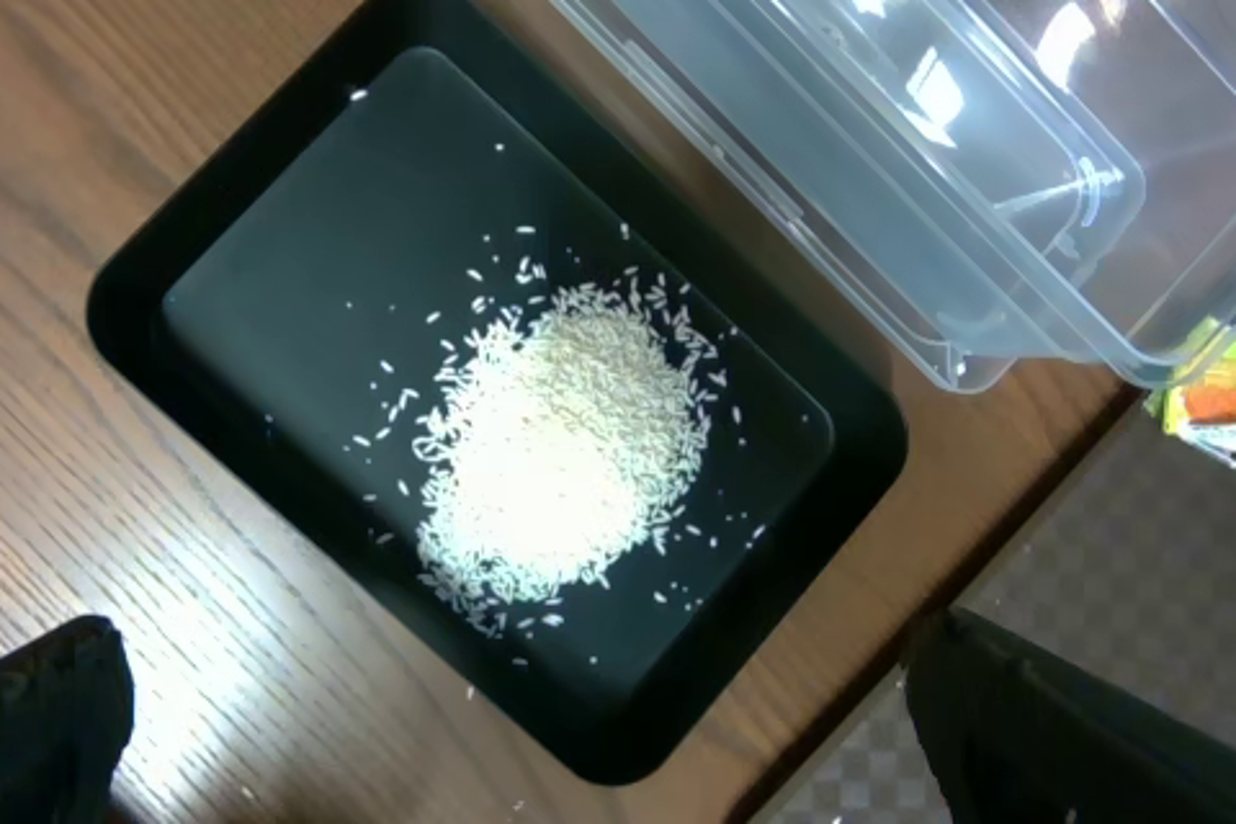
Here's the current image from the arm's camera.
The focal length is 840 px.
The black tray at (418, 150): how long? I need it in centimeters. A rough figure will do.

29 centimeters

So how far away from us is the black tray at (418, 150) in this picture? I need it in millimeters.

348 millimeters

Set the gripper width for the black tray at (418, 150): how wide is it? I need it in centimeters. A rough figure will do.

20 centimeters

